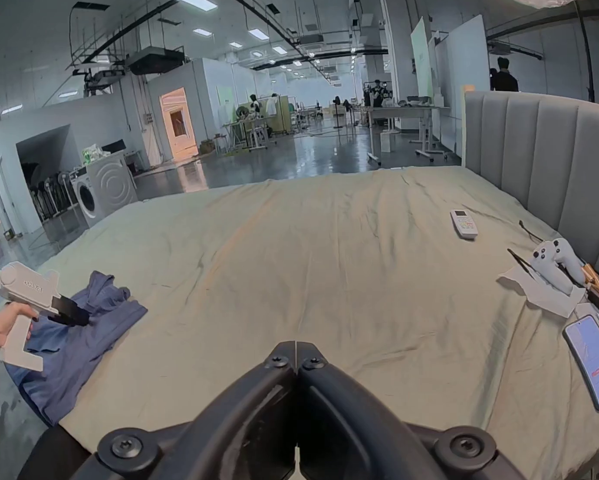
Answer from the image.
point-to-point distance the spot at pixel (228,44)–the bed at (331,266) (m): 8.07
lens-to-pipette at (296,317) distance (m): Not in view
